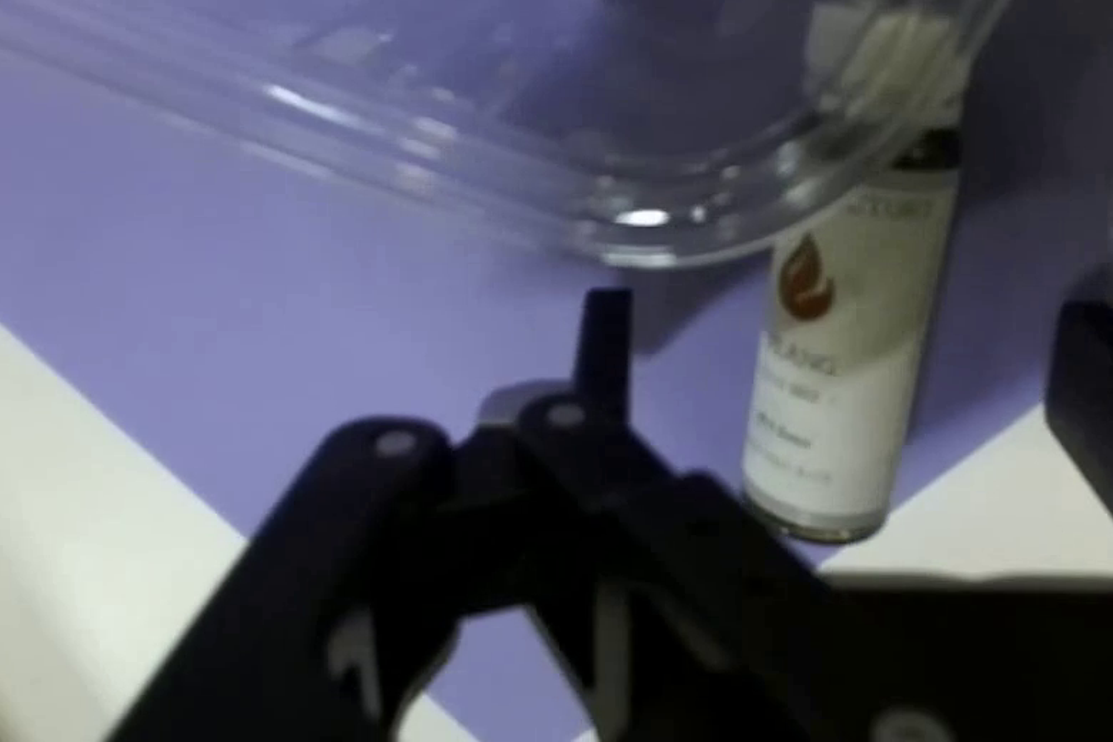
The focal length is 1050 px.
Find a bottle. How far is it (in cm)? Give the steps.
Pixel: (841, 363)
Opposite edges: (805, 540), (874, 175)
Size in pixels = √((874 - 805)² + (540 - 175)²) = 371 px
Physical size ≈ 5.9 cm
Depth = focal length × physical size / size in pixels = 1050 × 5.9 / 371 = 16.7 cm
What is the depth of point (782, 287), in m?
0.161
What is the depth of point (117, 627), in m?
0.214
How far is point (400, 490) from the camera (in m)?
0.105
